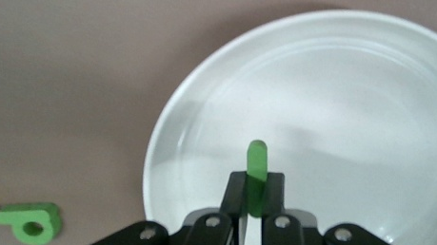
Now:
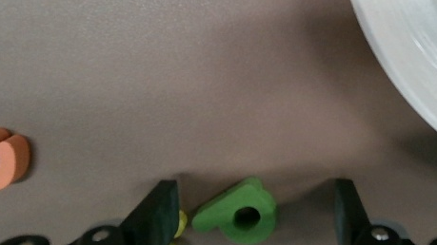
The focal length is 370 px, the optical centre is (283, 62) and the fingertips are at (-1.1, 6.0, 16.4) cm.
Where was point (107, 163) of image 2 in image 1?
out of view
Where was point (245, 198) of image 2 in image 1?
[38, 217]
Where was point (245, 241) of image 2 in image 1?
[25, 240]
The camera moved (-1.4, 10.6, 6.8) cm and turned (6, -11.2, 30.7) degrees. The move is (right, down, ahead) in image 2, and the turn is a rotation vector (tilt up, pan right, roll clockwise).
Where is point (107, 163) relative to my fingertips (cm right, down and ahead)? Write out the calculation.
Same point in image 1: out of view, so can't triangulate
Estimated depth ≈ 15.5 cm
Right of the camera = (x − centre x) × depth ÷ focal length = (107 − 283) × 15.5 ÷ 370 = -7.4 cm
Down from the camera = (y − centre y) × depth ÷ focal length = (163 − 62) × 15.5 ÷ 370 = 4.2 cm
Offset = (right, down, depth) − fingertips = (-7.4, 4.2, 15.5) − (-1.1, 6.0, 16.4) = (-6.3, -1.8, -0.9) cm
Would closing now pinch that exact spot? no
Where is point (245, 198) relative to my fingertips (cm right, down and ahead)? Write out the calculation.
Same point in image 1: (38, 217)
Lens distortion: small
With the camera's turn undone = (38, 217) rotated by (-6, 11.2, -30.7) degrees = (233, 334)
Disparity in y = 334 − 198 = 136 px
Pixels from centre = 334 − 62 = 272 px
Depth = (focal length × move down − pixels from centre × move ahead) ÷ disparity = (370 × 10.6 − 272 × 6.8) ÷ 136 = (3922 − 1849.6) ÷ 136 = 2072.4 ÷ 136 = 15.2 cm
Right of the camera = (x − centre x) × depth ÷ focal length = (245 − 283) × 15.2 ÷ 370 = -1.6 cm
Down from the camera = (y − centre y) × depth ÷ focal length = (198 − 62) × 15.2 ÷ 370 = 5.6 cm
Offset = (right, down, depth) − fingertips = (-1.6, 5.6, 15.2) − (-1.1, 6.0, 16.4) = (-0.5, -0.4, -1.2) cm
Would closing now pinch that exact spot? yes
